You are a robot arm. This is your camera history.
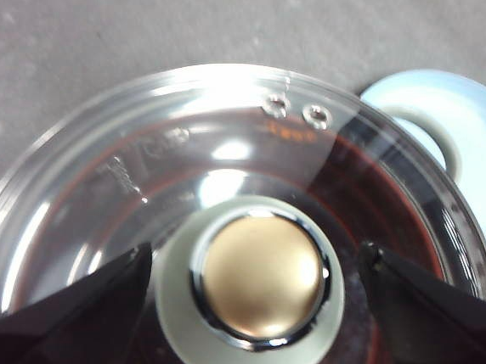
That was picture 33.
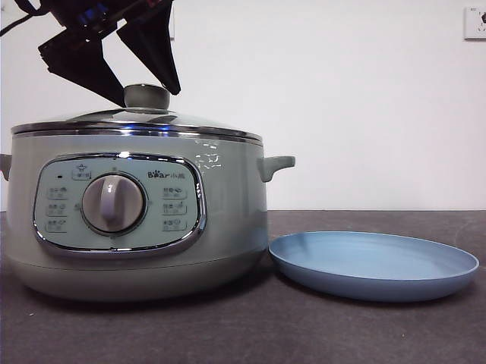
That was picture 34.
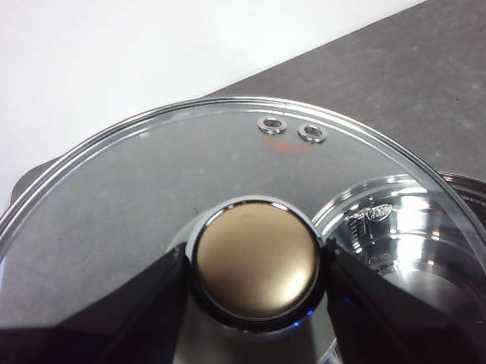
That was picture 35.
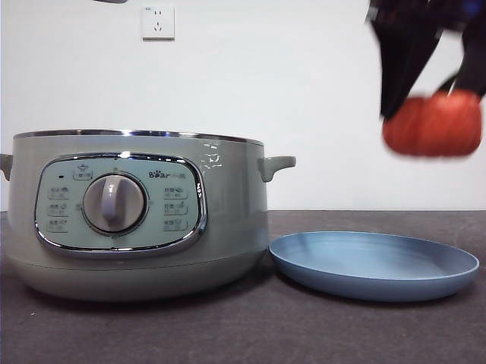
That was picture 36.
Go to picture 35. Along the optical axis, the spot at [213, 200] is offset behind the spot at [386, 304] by 9 cm.
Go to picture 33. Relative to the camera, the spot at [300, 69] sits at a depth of 39 cm.
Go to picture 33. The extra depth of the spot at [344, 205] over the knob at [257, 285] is 12 cm.
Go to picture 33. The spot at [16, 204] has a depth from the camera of 19 cm.
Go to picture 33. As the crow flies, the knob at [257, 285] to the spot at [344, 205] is 13 cm.
